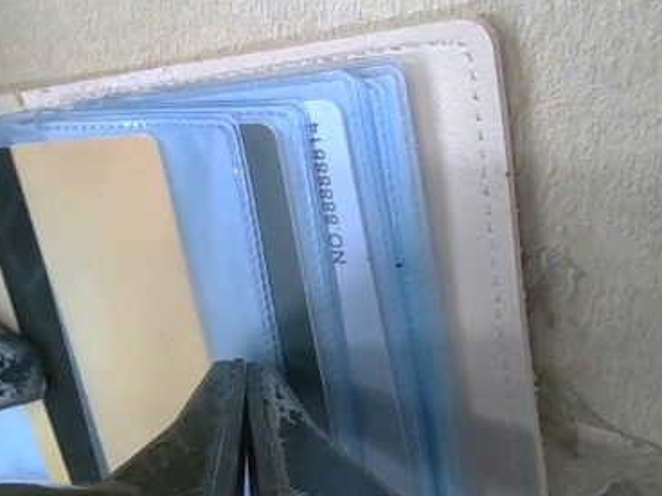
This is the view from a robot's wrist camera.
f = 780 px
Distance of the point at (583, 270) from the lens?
Estimated at 0.126 m.
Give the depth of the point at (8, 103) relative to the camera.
The point at (8, 103) sits about 0.168 m away.
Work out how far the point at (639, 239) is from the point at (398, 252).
Close to 0.036 m.
